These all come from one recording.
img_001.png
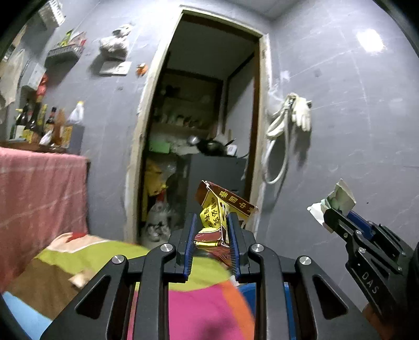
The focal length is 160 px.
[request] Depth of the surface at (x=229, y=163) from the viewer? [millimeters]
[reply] 1277 millimetres
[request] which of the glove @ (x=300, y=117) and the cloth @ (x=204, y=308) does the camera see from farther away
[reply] the glove
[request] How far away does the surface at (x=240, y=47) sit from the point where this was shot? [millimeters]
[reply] 1268 millimetres
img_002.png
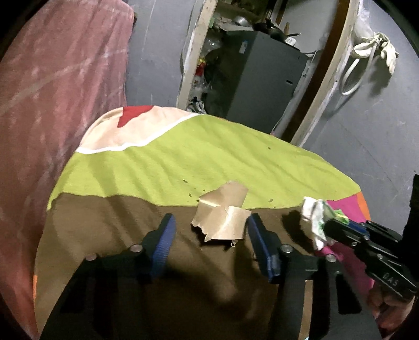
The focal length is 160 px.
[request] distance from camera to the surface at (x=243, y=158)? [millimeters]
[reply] 205 millimetres
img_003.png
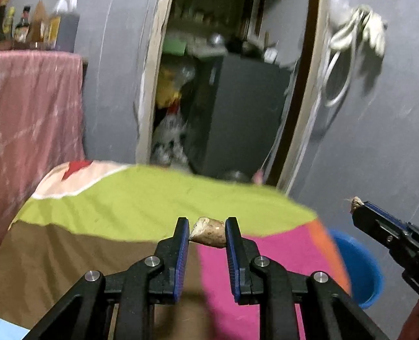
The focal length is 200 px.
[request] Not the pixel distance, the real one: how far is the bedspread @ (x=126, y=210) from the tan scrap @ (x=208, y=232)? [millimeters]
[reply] 186 millimetres
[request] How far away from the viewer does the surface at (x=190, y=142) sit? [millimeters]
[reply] 1485 millimetres
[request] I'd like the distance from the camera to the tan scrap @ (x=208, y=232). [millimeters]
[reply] 112 millimetres
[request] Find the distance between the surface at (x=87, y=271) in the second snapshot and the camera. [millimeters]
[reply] 53 millimetres
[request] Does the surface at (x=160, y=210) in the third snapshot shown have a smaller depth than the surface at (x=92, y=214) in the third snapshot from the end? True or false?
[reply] true
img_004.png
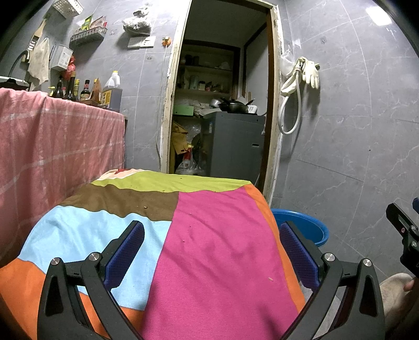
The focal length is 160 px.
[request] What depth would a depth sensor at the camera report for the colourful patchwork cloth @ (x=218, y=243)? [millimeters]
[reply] 219 millimetres
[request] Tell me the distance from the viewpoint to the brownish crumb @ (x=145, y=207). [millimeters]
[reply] 286 millimetres
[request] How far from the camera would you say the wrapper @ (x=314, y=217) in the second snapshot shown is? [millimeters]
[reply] 119 millimetres
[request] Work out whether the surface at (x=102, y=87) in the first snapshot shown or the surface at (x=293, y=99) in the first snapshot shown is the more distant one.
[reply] the surface at (x=293, y=99) in the first snapshot shown
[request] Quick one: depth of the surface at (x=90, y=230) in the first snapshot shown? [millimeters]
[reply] 626 millimetres
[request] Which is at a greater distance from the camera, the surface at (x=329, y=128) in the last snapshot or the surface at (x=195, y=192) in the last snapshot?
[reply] the surface at (x=329, y=128) in the last snapshot
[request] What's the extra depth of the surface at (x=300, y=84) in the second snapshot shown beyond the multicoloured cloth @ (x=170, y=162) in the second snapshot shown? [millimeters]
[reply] 754 millimetres
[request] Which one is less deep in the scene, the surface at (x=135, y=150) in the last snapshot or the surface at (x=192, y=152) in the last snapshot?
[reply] the surface at (x=135, y=150) in the last snapshot
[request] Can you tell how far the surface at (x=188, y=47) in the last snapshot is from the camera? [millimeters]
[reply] 1757 millimetres
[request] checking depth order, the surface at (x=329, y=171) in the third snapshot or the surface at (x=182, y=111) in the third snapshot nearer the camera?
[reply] the surface at (x=329, y=171) in the third snapshot
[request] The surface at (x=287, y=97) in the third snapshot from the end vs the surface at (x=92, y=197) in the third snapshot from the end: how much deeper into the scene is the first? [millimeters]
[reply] 900 millimetres
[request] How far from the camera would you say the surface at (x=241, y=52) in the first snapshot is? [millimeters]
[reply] 1367 millimetres
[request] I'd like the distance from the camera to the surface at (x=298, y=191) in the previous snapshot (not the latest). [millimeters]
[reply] 1022 millimetres
